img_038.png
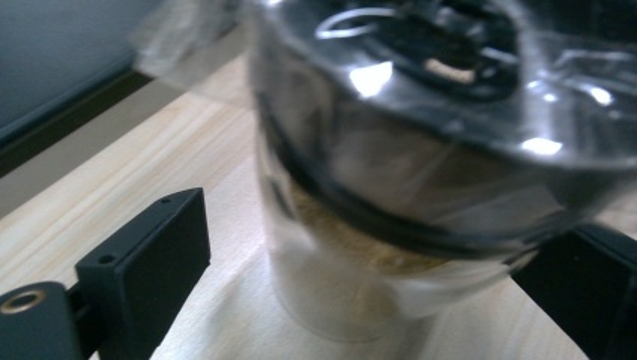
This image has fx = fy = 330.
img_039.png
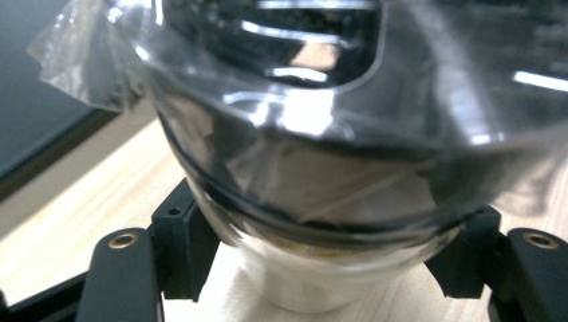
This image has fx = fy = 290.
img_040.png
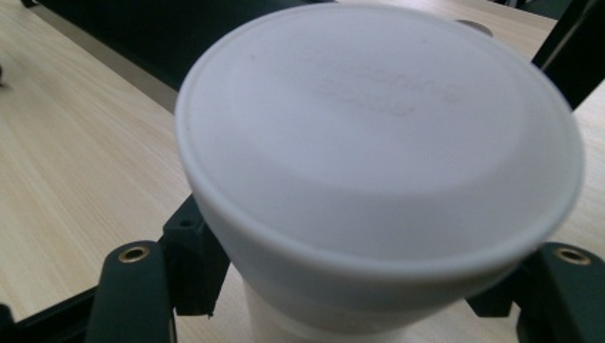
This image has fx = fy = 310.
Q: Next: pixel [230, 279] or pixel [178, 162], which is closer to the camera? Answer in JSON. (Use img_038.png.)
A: {"value": "pixel [230, 279]"}
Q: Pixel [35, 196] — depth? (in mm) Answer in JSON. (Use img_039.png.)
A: {"value_mm": 141}
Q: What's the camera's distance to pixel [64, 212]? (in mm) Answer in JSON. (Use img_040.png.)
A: {"value_mm": 205}
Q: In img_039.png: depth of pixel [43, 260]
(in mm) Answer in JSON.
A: {"value_mm": 126}
